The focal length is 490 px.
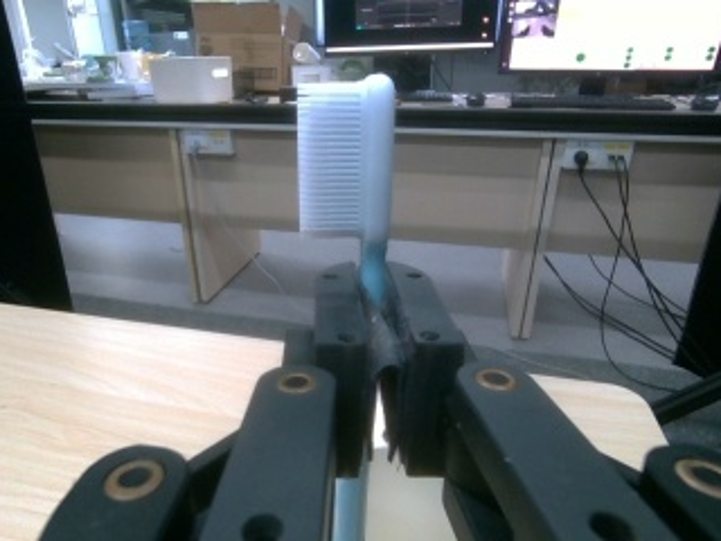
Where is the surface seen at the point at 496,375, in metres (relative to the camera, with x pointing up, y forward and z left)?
(-0.016, 0.075, -0.020)

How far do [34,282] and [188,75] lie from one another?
2.596 feet

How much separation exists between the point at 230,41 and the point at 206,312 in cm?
101.1

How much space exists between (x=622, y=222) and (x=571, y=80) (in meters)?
0.552

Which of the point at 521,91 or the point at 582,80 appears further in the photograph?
the point at 521,91

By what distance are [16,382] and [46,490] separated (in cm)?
14.9

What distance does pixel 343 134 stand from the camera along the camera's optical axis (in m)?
0.090

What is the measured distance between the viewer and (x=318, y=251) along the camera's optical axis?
7.652 feet

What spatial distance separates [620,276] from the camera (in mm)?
1987

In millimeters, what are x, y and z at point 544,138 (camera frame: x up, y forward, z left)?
(372, 1420, -515)

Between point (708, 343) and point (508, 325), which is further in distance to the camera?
point (508, 325)

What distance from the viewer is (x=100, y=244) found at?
2382 millimetres

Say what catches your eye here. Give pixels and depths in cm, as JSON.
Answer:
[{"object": "toothbrush", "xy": [350, 158], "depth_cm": 9.2}]

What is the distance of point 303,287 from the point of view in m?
1.999

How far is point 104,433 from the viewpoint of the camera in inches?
14.45

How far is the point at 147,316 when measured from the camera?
69.37 inches

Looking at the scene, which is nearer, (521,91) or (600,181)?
(600,181)

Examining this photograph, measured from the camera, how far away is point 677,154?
1.346 metres
